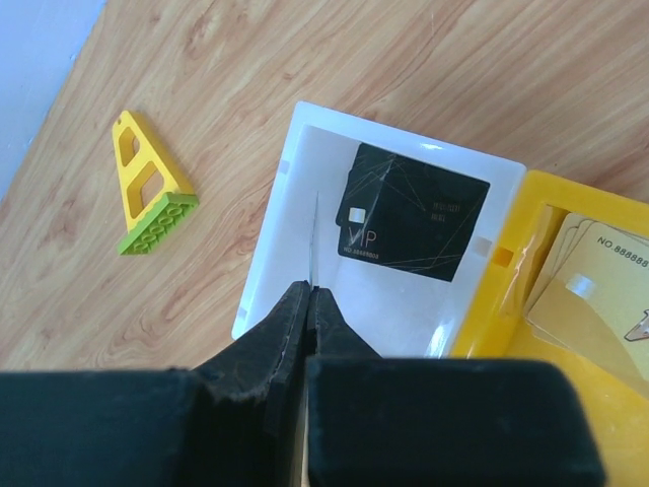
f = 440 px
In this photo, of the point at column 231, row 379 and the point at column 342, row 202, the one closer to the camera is the point at column 231, row 379.
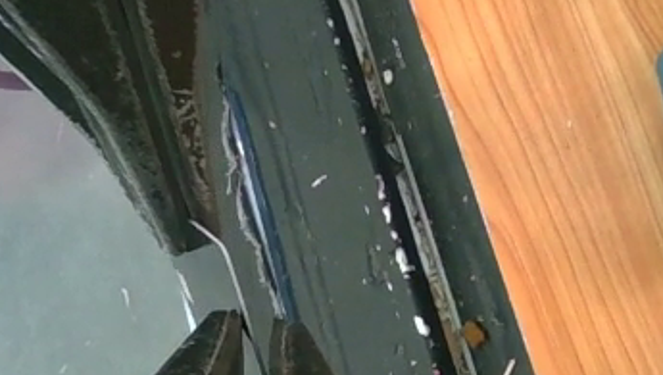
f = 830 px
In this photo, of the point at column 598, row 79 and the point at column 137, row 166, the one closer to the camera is the point at column 137, row 166.
